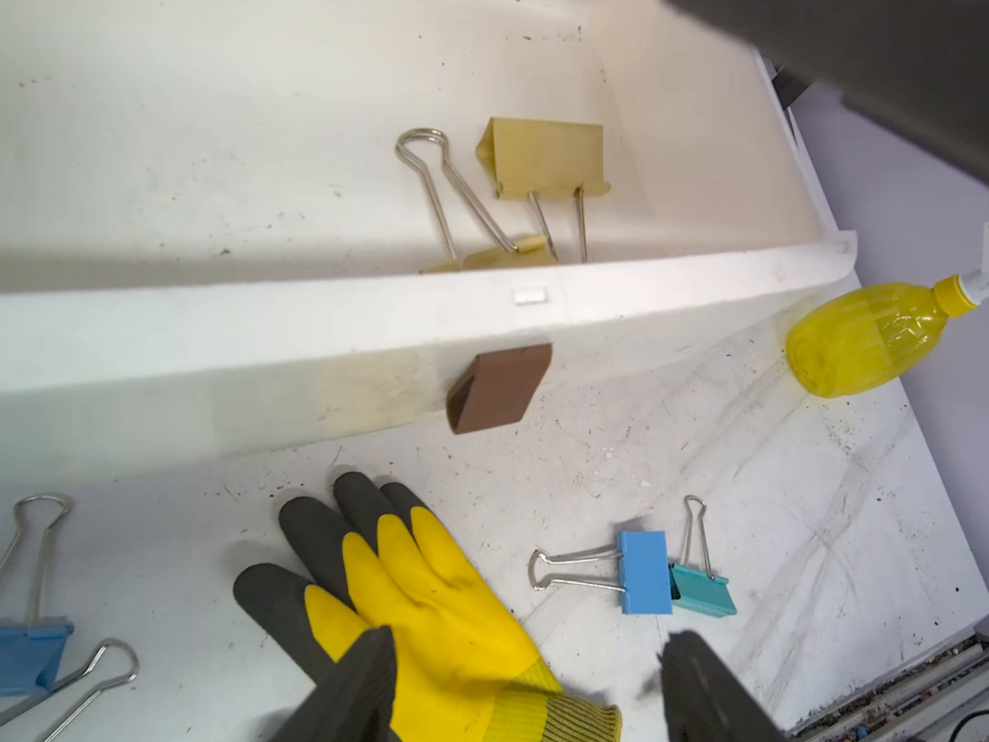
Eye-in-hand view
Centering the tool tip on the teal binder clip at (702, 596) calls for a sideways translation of twelve centimetres right.
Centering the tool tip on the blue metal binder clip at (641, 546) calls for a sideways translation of seven centimetres right.
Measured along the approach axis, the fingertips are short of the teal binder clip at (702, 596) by seventeen centimetres.
